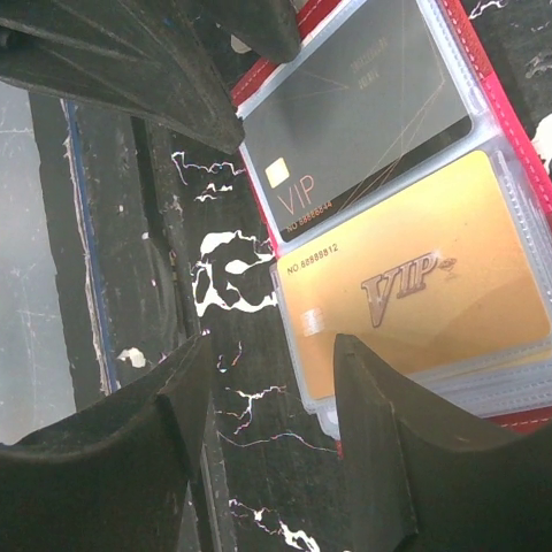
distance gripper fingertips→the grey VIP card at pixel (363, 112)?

8.1 cm

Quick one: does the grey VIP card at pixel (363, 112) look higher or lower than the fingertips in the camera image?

higher

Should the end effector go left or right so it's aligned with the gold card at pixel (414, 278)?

right

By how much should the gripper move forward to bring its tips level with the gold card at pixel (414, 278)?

1.5 cm

